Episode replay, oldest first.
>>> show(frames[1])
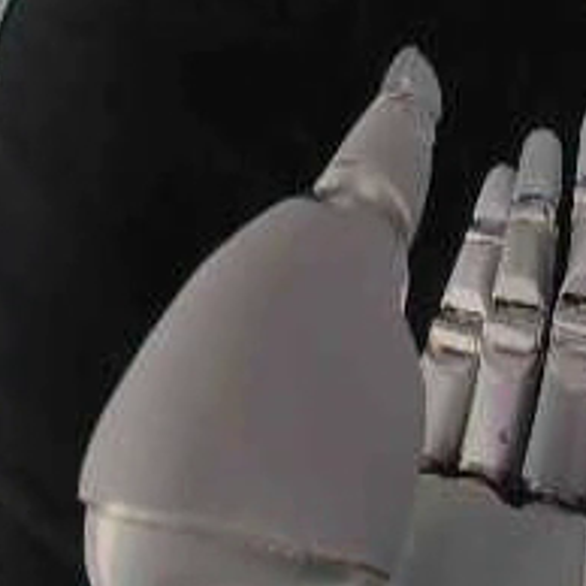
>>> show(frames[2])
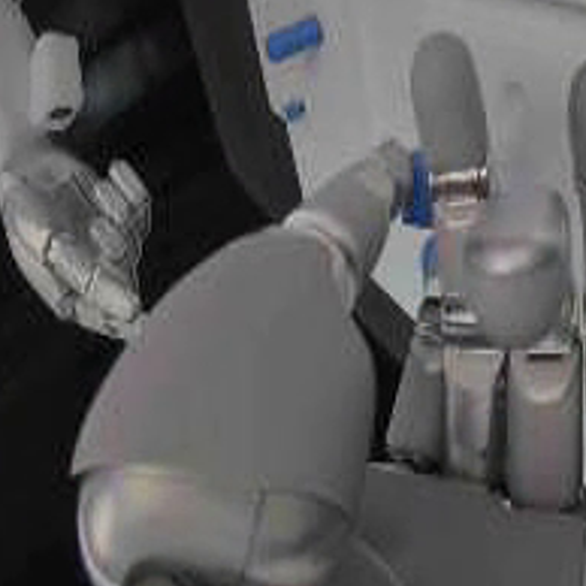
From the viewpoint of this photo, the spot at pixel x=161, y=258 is 132.2 cm away.
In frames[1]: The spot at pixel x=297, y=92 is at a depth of 81.0 cm.
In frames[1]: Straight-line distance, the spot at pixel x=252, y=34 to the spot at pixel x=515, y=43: 57.2 cm.
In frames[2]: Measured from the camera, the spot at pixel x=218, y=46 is 54.9 cm away.
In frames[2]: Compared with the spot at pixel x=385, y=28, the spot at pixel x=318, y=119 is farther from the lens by 12.0 cm.
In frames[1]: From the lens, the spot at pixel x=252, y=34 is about 86.4 cm away.
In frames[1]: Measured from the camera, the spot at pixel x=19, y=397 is 96.2 cm away.
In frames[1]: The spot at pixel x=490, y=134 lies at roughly 67.2 cm from the camera.
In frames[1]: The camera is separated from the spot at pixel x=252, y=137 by 83.4 cm.
